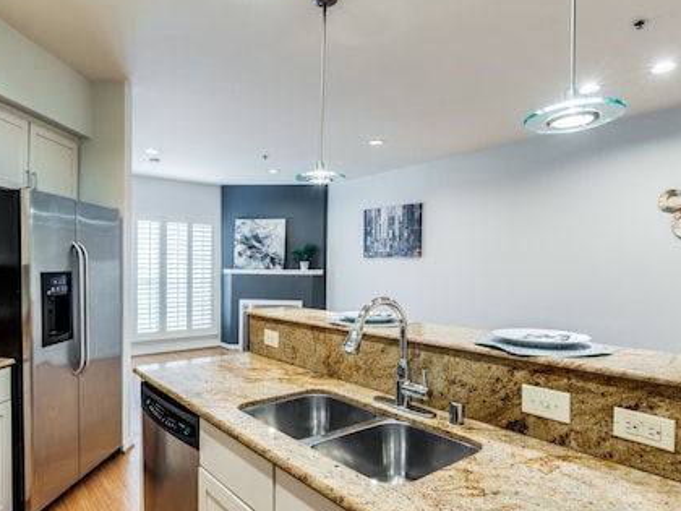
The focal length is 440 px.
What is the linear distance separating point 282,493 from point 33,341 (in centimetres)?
174

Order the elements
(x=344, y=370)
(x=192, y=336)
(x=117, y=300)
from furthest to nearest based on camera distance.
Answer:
(x=192, y=336), (x=117, y=300), (x=344, y=370)

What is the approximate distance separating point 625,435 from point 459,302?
173 inches

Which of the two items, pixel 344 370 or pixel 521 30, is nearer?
pixel 344 370

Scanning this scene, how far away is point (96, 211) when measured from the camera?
105 inches

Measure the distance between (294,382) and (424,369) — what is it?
22.5 inches

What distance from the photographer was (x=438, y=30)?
2.65 metres

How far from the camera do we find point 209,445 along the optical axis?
55.6 inches

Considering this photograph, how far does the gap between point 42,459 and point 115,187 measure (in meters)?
1.85

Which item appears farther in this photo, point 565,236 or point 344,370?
point 565,236

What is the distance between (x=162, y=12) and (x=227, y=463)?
2259 millimetres

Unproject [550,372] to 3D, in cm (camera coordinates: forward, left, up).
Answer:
(129, -58, -33)

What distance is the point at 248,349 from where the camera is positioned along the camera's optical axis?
2456 mm

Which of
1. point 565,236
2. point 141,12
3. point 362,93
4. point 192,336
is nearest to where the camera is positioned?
point 141,12

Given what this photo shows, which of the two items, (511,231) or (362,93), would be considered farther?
(511,231)

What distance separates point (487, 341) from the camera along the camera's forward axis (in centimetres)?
148

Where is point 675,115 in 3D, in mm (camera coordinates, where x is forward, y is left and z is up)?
(4026, -2731, 1141)

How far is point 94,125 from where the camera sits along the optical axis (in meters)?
3.14

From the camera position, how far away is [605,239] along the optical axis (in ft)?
14.3

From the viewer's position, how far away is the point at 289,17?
243 cm

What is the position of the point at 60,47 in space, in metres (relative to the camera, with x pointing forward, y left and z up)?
(2.64, 1.77, 1.30)

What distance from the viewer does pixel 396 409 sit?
151cm

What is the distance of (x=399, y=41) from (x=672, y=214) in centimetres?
285
